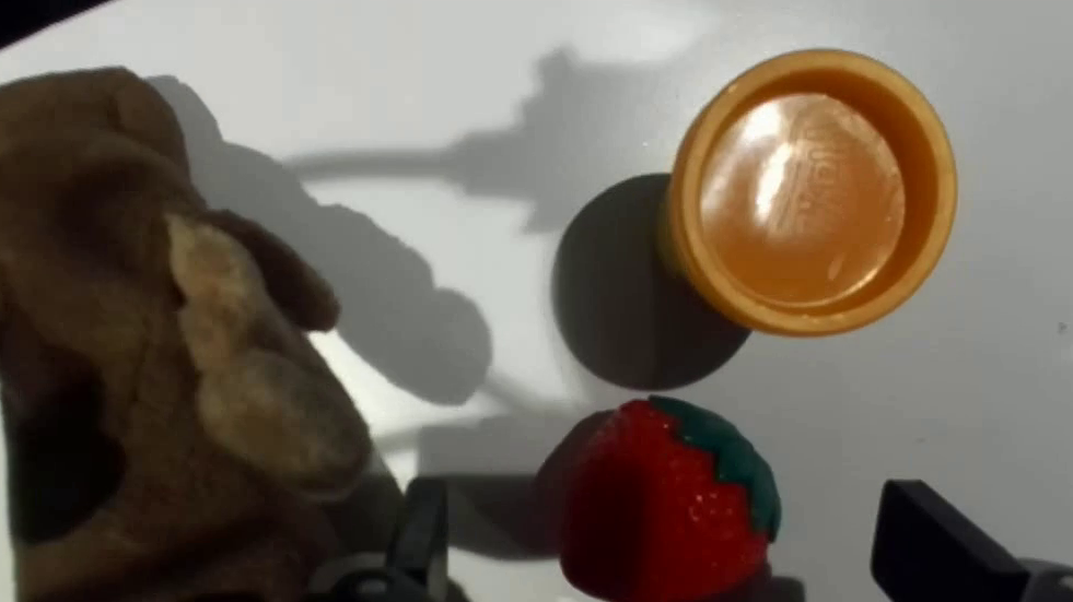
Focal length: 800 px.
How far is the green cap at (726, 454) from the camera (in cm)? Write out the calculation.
True size ≈ 3.2 cm
Endpoints: (682, 401), (779, 518)
Apparent size = √((779 − 682)² + (518 − 401)²) = 152 px
Depth = focal length × true size ÷ apparent size = 800 × 3.2 ÷ 152 = 16.8 cm
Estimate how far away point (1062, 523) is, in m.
0.21
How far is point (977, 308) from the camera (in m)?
0.20
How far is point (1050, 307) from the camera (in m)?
0.20
